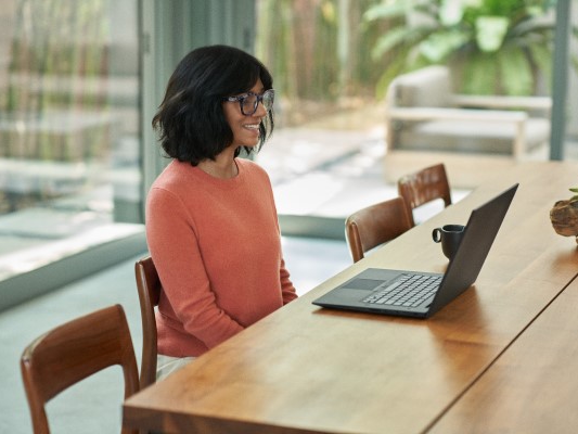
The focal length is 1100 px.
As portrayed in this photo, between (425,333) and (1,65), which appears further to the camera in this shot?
(1,65)

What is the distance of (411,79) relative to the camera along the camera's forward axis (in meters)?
6.40

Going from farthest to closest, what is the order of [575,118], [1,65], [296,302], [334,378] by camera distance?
[575,118], [1,65], [296,302], [334,378]

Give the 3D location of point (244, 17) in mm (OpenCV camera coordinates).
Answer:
(-264, -1181, 6538)

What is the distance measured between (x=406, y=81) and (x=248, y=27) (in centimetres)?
99

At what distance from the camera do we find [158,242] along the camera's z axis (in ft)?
8.07

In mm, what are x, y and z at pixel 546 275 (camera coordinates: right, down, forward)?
(609, 137, 2613)

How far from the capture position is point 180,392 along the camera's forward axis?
1769 millimetres

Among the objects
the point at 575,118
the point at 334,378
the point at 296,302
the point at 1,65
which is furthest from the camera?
the point at 575,118

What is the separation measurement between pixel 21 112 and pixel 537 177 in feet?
7.93

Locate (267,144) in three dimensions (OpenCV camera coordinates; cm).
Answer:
(-13, -44, 676)

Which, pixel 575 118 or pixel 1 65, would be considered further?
pixel 575 118

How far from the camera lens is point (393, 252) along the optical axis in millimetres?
2809

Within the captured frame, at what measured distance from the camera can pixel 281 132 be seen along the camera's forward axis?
6.69m

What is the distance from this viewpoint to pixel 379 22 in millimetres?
6365

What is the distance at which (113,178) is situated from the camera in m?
5.93

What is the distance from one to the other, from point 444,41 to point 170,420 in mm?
4853

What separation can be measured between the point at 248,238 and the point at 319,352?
2.34ft

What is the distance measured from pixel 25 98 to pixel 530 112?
279 centimetres

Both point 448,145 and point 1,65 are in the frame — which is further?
point 448,145

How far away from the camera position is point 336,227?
653 centimetres

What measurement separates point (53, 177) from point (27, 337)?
3.73 feet

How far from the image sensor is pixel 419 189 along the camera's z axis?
3.76 meters
